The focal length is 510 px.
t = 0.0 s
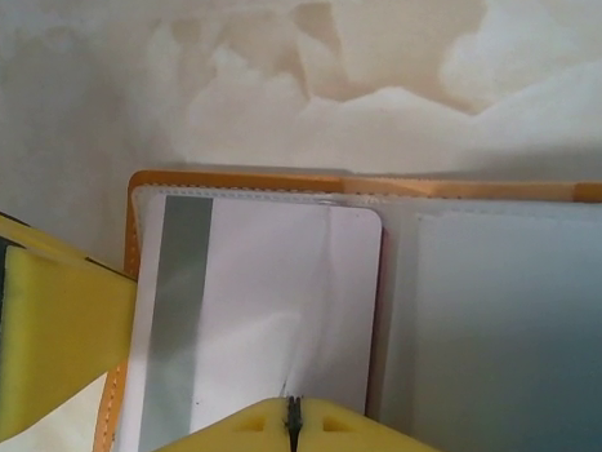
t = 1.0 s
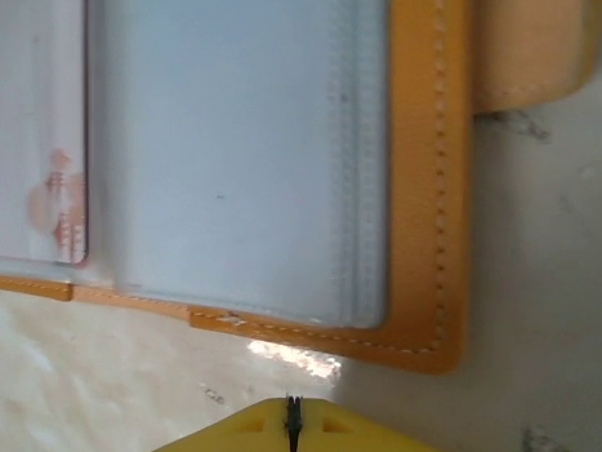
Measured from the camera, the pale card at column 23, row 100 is 14cm away.
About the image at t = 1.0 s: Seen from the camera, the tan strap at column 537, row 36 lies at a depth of 8cm.
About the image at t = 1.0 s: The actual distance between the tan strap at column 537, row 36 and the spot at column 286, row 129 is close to 4cm.
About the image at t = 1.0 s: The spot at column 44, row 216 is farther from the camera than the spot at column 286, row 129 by 4cm.
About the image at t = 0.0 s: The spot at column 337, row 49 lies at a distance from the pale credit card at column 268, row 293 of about 5cm.
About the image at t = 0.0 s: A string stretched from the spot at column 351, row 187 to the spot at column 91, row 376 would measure 7cm.
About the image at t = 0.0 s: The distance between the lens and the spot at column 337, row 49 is 10cm.
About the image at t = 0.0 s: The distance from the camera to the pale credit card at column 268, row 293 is 10cm.
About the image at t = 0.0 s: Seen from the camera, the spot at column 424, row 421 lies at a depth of 9cm.
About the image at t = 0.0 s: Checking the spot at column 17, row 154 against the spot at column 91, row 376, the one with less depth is the spot at column 91, row 376.
